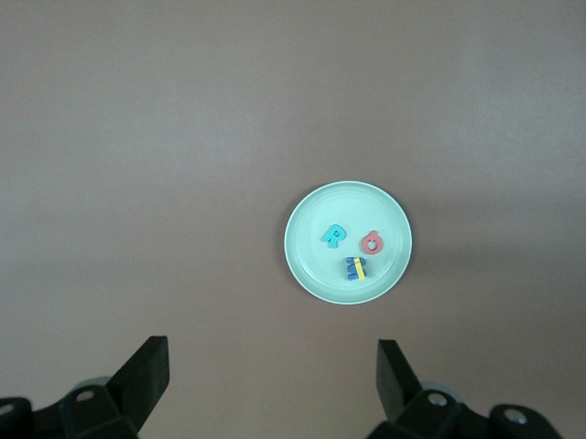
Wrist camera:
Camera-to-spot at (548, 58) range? Roughly 52.0 cm.
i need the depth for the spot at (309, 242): Roughly 58.3 cm.
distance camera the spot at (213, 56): Roughly 54.8 cm.
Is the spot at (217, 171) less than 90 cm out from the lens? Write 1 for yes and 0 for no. 1
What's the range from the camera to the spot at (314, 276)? Roughly 59.0 cm.
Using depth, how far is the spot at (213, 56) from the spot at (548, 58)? Roughly 50.2 cm.
